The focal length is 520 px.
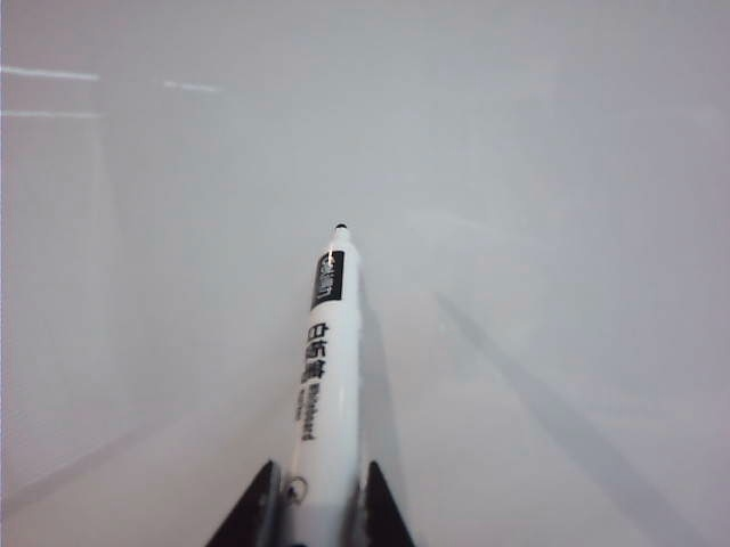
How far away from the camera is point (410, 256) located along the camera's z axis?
0.218 meters

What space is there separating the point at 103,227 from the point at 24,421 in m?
0.170

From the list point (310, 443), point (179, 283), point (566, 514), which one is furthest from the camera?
point (179, 283)

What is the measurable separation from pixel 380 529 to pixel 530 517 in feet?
0.525

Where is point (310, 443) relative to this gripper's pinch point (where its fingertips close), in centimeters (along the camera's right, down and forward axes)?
(-0.3, -0.2, 1.0)

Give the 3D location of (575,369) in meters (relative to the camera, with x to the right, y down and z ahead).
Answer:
(0.078, 0.038, 0.199)

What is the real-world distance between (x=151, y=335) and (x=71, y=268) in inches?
2.83

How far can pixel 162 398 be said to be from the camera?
30.7 cm

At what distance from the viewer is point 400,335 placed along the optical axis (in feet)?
0.731

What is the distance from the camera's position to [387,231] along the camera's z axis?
0.736 feet

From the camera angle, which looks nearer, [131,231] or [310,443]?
[310,443]

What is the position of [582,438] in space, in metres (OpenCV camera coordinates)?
(0.081, 0.064, 0.200)

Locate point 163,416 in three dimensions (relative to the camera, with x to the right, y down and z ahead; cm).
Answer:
(-12.4, 8.6, 31.0)

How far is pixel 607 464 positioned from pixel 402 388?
85 millimetres

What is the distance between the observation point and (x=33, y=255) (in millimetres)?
331

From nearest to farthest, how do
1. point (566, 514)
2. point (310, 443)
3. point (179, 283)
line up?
point (310, 443) → point (566, 514) → point (179, 283)

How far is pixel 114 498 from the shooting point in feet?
1.118

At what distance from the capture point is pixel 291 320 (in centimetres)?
25.0

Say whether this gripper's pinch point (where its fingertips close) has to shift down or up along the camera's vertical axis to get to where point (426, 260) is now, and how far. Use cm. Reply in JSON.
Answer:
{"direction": "up", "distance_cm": 4.2}

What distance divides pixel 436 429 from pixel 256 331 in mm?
102

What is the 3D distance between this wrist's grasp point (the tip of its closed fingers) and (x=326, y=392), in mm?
23

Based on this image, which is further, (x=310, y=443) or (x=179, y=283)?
(x=179, y=283)

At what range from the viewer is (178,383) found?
0.978ft

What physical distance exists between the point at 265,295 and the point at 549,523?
159 mm

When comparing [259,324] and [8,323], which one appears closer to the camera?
[259,324]

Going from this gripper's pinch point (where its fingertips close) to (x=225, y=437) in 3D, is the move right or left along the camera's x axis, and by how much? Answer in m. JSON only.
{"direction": "left", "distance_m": 0.072}

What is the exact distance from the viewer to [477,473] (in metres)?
0.219
